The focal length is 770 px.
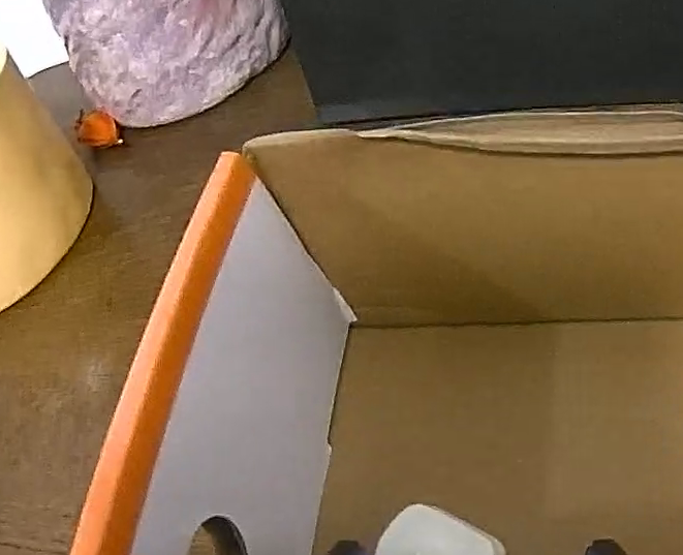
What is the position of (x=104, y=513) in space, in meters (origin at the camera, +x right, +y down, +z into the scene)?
(-0.043, 0.040, 0.129)

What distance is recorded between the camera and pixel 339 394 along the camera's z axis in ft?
0.709

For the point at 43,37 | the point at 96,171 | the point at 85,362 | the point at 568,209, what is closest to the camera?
the point at 568,209

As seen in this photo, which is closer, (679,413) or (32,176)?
(679,413)

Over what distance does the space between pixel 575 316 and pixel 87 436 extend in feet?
0.516

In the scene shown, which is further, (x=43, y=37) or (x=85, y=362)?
(x=43, y=37)

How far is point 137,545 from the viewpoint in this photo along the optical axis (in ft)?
0.434

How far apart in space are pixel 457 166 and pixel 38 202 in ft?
0.622

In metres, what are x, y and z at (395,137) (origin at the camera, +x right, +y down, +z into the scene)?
(0.011, -0.031, 0.168)

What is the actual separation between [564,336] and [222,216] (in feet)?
0.319

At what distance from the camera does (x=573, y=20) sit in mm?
247

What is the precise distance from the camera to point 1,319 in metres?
0.297

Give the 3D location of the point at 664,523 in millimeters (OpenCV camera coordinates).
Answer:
(75, 57, 163)

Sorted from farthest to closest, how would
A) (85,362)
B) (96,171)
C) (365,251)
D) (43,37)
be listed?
1. (43,37)
2. (96,171)
3. (85,362)
4. (365,251)

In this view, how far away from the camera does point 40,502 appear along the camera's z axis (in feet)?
0.753

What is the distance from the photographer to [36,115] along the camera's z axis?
29.0 cm

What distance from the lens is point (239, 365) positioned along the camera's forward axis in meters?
0.175

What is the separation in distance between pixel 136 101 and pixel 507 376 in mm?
216

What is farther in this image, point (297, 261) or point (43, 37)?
point (43, 37)

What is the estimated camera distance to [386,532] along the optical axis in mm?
176

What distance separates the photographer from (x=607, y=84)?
260mm

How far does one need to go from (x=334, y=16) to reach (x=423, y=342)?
0.413ft

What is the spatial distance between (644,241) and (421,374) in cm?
7.2
